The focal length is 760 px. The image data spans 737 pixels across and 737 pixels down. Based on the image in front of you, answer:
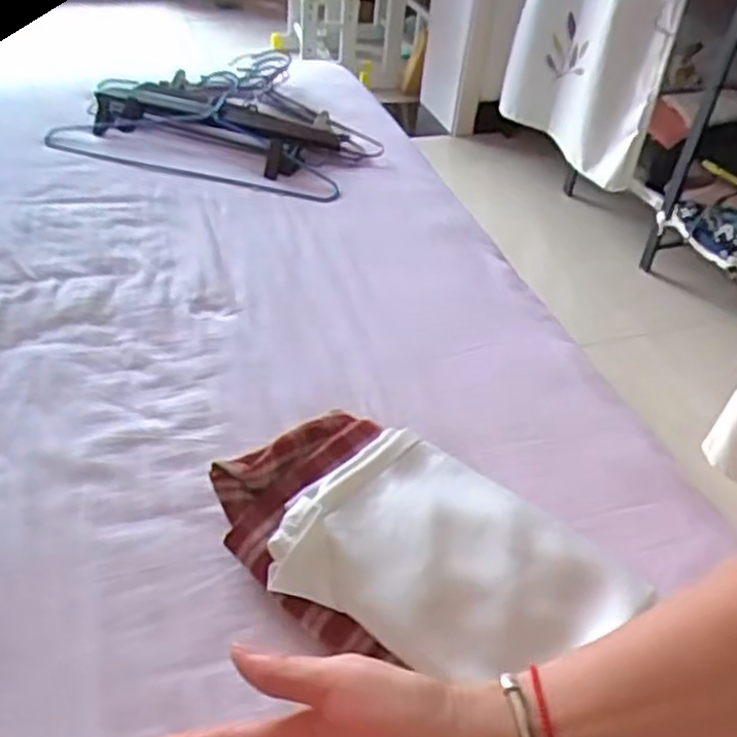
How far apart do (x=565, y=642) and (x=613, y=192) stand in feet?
4.922

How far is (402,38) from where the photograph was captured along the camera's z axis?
8.065 ft

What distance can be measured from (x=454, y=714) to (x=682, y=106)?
174.9 cm

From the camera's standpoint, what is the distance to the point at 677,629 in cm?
28.3

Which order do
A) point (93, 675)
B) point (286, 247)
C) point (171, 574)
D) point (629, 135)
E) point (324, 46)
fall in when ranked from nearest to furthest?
point (93, 675) < point (171, 574) < point (286, 247) < point (629, 135) < point (324, 46)

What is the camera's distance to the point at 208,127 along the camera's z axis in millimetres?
979

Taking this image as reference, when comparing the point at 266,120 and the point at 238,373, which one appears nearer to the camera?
the point at 238,373

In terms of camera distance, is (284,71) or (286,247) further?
(284,71)

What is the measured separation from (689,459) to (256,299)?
89.1 cm

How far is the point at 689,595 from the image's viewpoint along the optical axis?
291mm

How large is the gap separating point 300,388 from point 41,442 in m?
0.212

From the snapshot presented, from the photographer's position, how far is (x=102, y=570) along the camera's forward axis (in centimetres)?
51.5

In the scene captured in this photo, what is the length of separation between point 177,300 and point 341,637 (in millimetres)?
401

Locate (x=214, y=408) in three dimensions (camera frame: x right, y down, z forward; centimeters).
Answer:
(-13.0, 3.4, 63.9)

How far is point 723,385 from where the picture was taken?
137.7cm

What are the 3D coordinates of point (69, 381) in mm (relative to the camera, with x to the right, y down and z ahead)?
(-256, 11, 647)

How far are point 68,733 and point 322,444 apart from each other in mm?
248

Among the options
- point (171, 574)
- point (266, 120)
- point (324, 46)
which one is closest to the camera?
point (171, 574)

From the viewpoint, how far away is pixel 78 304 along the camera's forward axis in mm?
728

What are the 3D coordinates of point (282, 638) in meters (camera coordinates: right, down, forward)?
(-0.055, 0.173, 0.484)

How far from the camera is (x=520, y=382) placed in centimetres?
69.9

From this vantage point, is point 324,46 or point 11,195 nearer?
point 11,195

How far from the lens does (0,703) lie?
1.477 ft
